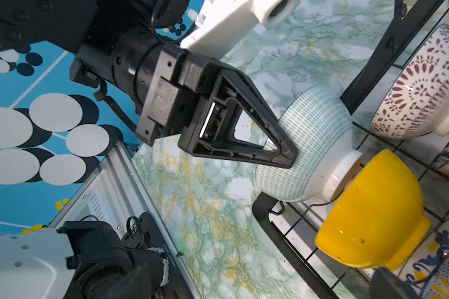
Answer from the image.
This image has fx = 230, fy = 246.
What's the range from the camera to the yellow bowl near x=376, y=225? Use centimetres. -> around 18.2cm
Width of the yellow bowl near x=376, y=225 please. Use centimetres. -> around 7.1cm
